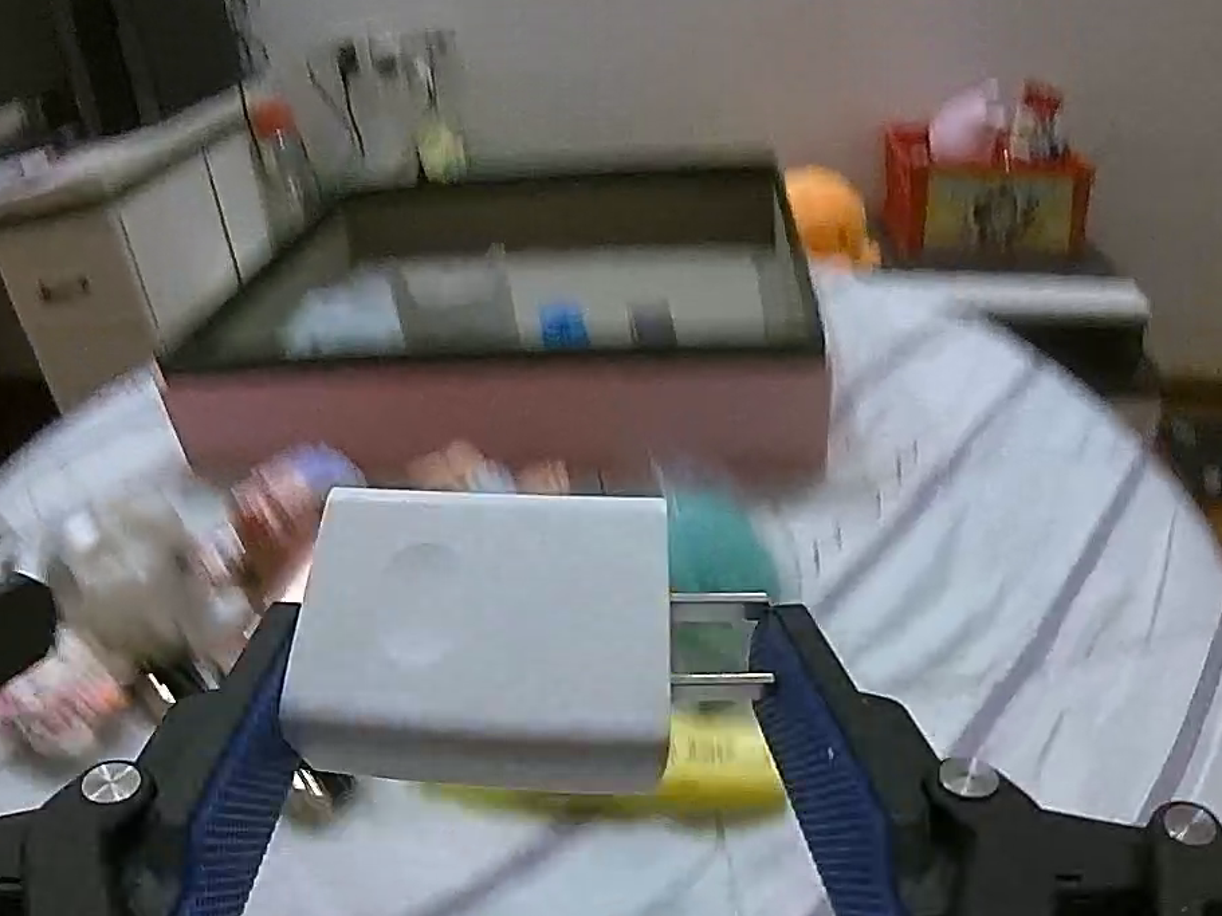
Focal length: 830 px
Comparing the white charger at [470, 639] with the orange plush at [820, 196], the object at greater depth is the orange plush.
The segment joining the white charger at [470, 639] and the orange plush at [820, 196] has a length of 44.5 inches.
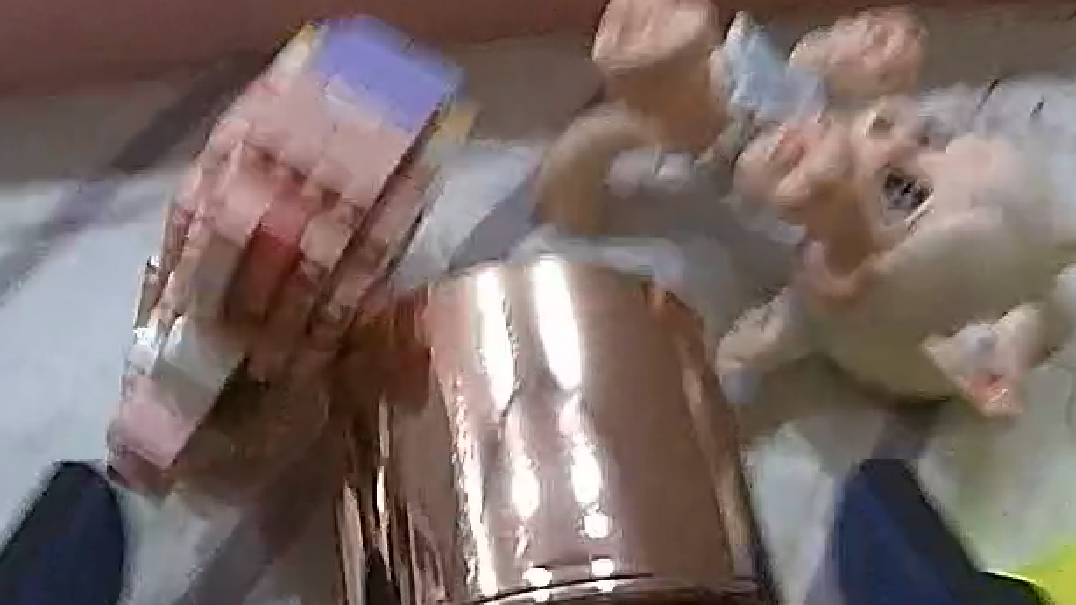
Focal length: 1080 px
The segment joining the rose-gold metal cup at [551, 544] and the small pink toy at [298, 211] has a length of 1.7 inches.
